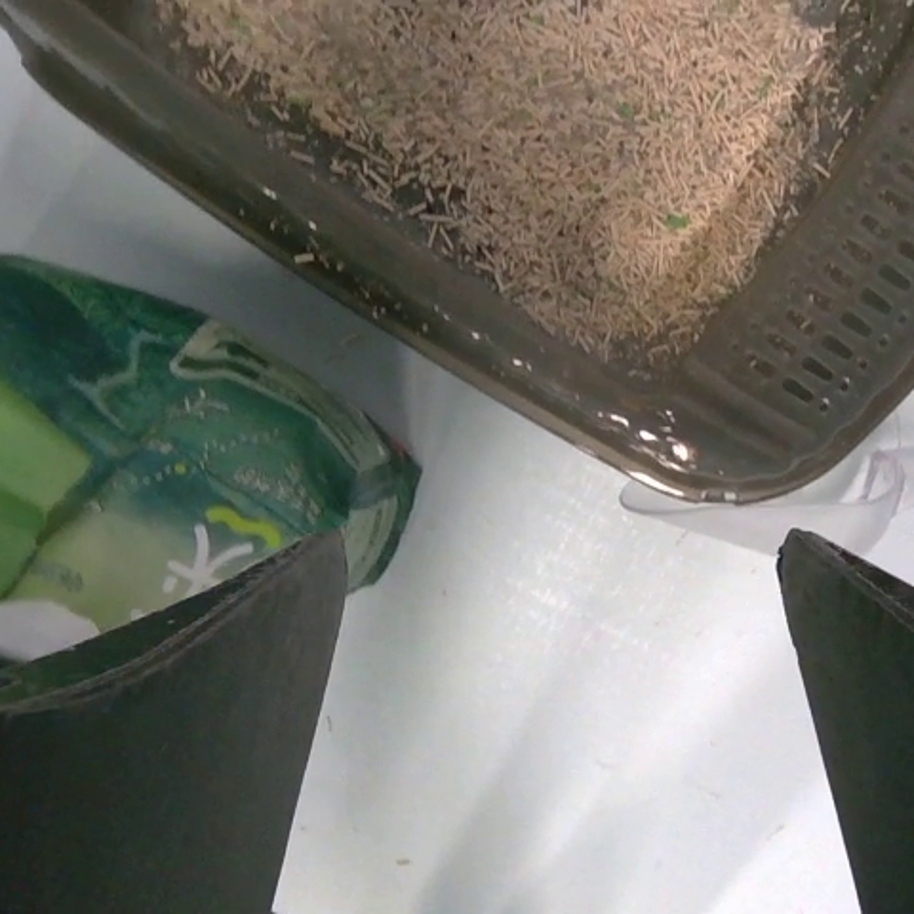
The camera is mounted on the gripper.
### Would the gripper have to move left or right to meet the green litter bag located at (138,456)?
Left.

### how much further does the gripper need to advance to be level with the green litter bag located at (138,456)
55 millimeters.

